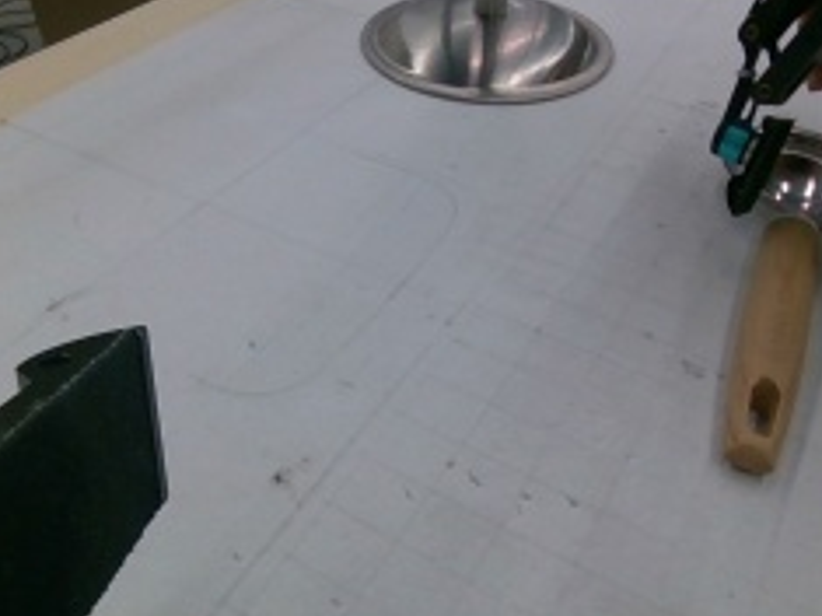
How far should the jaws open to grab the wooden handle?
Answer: ~2.0 cm.
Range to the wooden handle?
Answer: ~25.5 cm.
